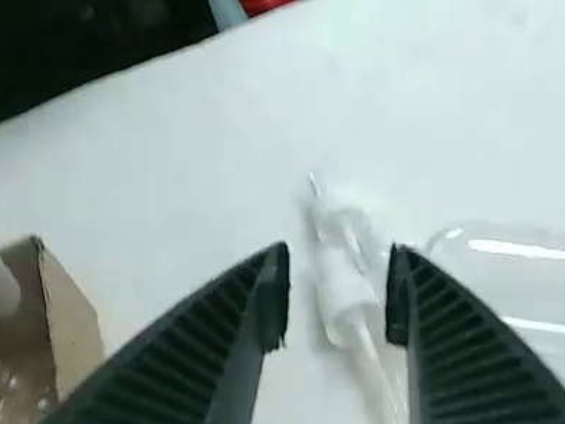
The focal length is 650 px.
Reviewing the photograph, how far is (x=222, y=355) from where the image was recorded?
0.103 m

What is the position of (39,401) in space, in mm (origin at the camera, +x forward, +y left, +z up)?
(273, 95, -74)

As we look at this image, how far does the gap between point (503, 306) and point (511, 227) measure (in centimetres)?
4.6

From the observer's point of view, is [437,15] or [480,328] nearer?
[480,328]

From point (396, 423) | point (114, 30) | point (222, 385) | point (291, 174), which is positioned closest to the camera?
point (222, 385)

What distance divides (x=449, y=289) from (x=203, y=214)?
274 mm

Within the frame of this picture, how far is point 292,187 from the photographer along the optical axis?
370 millimetres

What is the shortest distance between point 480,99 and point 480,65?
0.039 metres

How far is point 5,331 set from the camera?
25.0cm

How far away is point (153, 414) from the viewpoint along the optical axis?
9.0 cm

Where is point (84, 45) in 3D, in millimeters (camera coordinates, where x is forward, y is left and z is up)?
(684, 205, 173)

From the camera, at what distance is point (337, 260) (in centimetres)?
30.9

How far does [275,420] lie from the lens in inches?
10.28

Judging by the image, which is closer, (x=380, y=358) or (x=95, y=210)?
(x=380, y=358)

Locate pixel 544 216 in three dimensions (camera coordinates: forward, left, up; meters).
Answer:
(0.293, -0.121, -0.002)

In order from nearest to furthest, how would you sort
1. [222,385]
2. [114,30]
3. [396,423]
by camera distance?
[222,385] < [396,423] < [114,30]

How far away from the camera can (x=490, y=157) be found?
336 mm

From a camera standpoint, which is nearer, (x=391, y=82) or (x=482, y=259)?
(x=482, y=259)

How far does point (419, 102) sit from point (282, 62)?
133 mm

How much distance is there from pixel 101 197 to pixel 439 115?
8.54 inches

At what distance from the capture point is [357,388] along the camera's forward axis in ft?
0.855

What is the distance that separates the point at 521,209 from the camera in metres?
0.302

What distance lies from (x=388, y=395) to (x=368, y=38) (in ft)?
0.987
